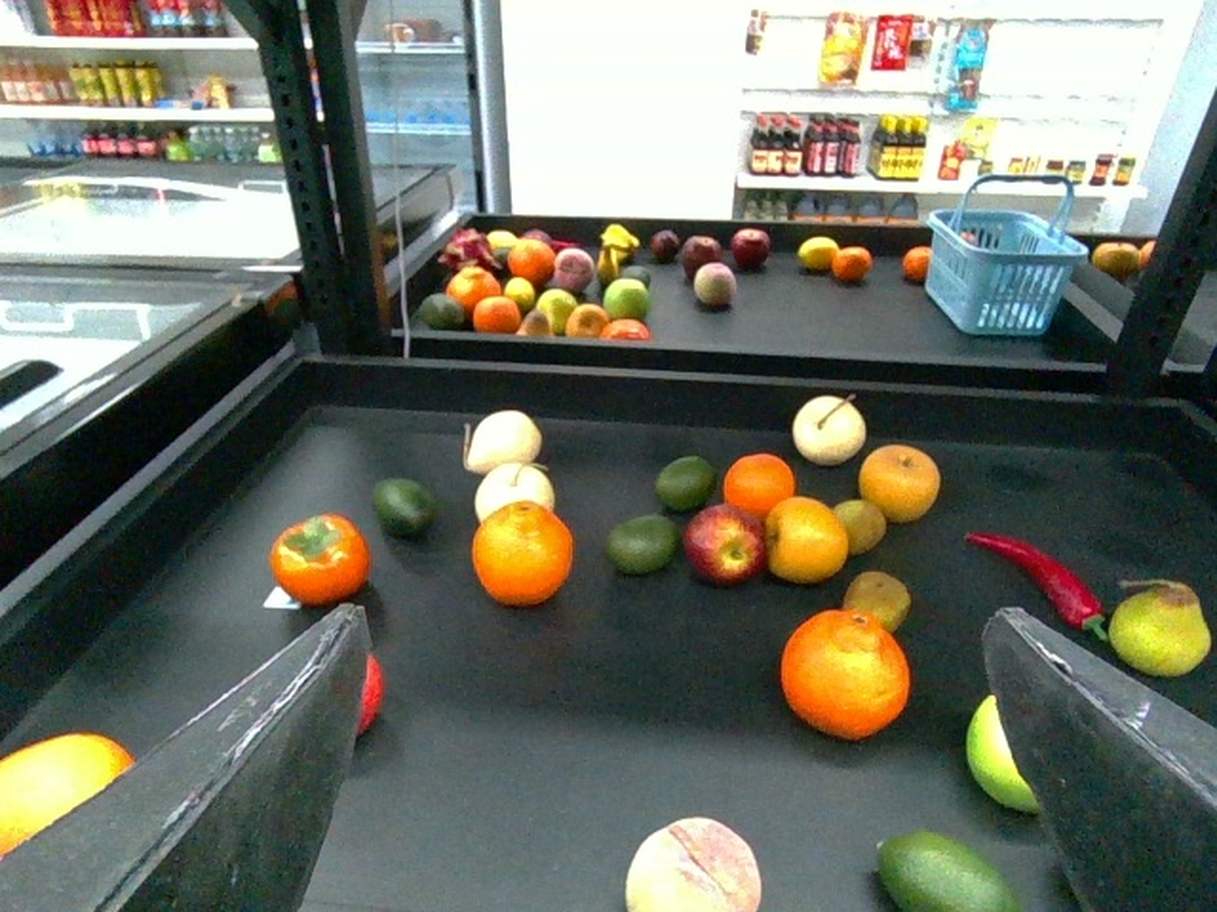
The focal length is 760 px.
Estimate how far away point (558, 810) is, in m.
0.564
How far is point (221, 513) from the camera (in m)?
0.885
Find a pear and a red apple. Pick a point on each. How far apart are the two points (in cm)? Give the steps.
Pear: at (1160, 629), depth ≈ 66.0 cm
Red apple: at (723, 546), depth ≈ 75.6 cm
Gap across the image ≈ 37.8 cm
Depth gap = 75.6 - 66.0 = 9.6 cm
Total distance = √(gap across the image² + depth gap²) = √(37.8² + 9.6²) = 39.0 cm
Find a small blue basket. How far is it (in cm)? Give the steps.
Position in the image: (1004, 268)
Edges: (931, 253), (1085, 258)
Size in the image = √((1085 - 931)² + (258 - 253)²) = 154 px
True size ≈ 32.5 cm
Distance from the camera = focal length × true size / size in the image = 760 × 32.5 / 154 = 160.4 cm
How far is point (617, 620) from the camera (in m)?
0.740
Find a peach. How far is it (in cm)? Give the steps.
Position in the image: (691, 871)
Edges: (632, 864), (757, 864)
Size in the image = 757 - 632 = 125 px
True size ≈ 7.9 cm
Distance from the camera = focal length × true size / size in the image = 760 × 7.9 / 125 = 48.0 cm
